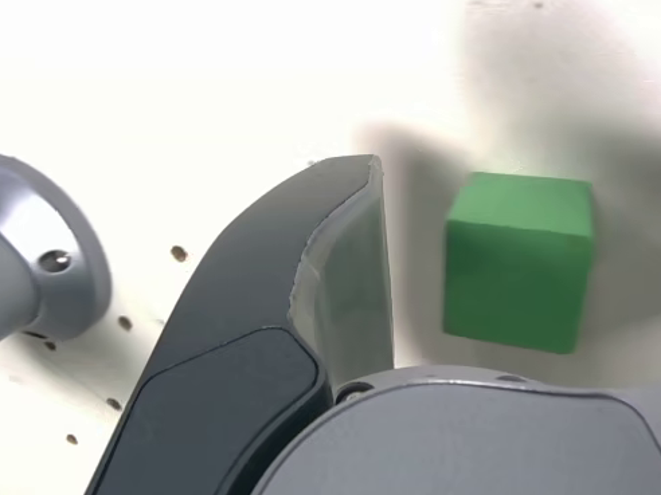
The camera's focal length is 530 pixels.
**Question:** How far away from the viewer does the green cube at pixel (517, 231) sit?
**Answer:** 14.3cm

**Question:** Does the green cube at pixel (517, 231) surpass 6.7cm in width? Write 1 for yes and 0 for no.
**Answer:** 0

